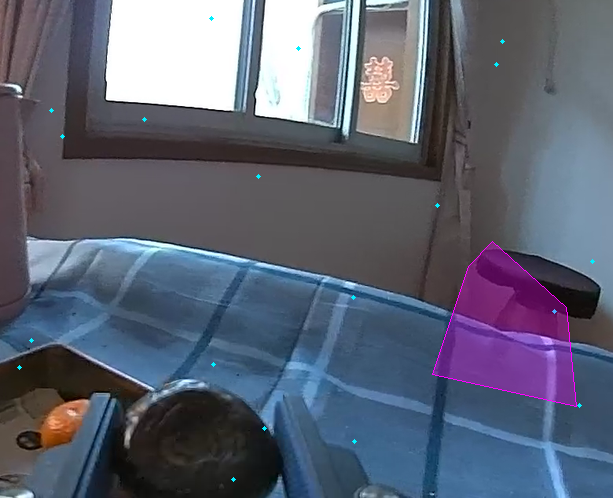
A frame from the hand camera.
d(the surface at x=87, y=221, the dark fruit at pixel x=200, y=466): 4.0 ft
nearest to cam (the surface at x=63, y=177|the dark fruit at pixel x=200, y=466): the dark fruit at pixel x=200, y=466
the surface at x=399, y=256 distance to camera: 7.7 ft
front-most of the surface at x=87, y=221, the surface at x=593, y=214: the surface at x=87, y=221
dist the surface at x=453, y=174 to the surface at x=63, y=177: 6.3 ft
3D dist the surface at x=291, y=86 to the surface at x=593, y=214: 5.4 ft
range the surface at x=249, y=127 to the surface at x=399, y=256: 3.6 ft
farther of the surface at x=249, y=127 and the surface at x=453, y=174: the surface at x=453, y=174
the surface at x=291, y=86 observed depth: 5.7 ft
